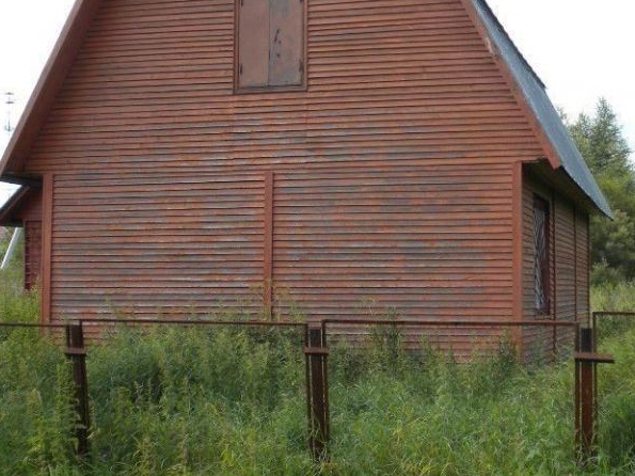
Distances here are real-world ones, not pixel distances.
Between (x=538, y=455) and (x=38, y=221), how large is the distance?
1418 centimetres

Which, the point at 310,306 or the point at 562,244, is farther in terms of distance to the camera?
the point at 562,244

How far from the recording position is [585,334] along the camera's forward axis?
6243 millimetres

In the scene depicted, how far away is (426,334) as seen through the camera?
1108 centimetres

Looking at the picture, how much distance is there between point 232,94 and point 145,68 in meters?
1.22

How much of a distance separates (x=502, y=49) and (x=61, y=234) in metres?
6.18

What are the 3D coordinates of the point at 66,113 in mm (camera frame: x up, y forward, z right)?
(1621, 12892, -3248)

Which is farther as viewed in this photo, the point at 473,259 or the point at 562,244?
the point at 562,244

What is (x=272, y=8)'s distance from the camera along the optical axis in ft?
39.9

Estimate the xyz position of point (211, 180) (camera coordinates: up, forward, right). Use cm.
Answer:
(72, 1234, -132)

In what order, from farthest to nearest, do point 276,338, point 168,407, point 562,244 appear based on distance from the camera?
point 562,244
point 276,338
point 168,407

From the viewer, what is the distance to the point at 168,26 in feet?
41.0

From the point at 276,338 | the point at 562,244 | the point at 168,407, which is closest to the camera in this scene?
the point at 168,407

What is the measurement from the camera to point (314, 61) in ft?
39.2

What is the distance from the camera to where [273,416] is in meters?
7.40

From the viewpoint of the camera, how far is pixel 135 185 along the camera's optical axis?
1266cm

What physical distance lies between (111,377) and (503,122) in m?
5.31

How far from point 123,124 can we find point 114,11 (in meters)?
1.46

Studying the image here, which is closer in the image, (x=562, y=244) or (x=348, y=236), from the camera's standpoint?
(x=348, y=236)

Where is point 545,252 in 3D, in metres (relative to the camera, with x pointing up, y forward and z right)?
(-0.21, 13.91, 3.32)

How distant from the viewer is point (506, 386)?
317 inches

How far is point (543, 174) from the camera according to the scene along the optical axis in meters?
12.5

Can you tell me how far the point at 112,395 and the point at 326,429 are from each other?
196cm
